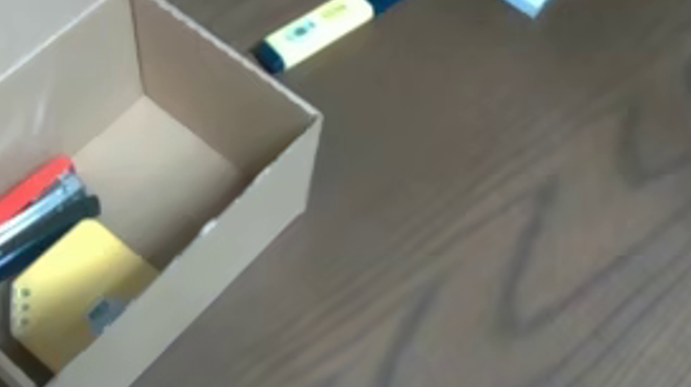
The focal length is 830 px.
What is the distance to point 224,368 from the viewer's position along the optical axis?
439 mm

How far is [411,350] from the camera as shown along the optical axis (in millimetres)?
461

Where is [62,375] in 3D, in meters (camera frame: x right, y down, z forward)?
(-0.123, 0.079, 0.339)

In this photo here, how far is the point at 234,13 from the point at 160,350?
0.247 meters

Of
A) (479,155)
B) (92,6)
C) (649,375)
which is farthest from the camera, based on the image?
(479,155)

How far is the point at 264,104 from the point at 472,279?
0.160 meters

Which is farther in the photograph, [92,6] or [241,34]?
[241,34]

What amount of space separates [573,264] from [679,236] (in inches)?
2.78

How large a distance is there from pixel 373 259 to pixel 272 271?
60 millimetres

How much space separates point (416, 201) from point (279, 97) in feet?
0.430

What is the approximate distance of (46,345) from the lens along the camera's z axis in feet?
1.361

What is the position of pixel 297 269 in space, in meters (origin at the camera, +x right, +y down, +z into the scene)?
(-0.029, 0.044, 0.475)

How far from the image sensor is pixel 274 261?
0.475 meters

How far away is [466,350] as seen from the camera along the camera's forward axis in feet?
1.528

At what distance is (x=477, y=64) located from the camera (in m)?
0.568

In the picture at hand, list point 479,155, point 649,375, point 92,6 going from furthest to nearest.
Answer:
point 479,155, point 649,375, point 92,6

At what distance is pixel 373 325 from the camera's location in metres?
0.465

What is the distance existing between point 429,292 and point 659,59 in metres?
0.245

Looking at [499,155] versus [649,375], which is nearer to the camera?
[649,375]

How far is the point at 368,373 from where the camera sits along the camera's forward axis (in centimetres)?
45.1

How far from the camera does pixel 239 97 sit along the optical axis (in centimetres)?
44.5

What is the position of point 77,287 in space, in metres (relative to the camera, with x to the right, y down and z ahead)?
(-0.148, 0.051, 0.434)

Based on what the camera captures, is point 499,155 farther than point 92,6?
Yes
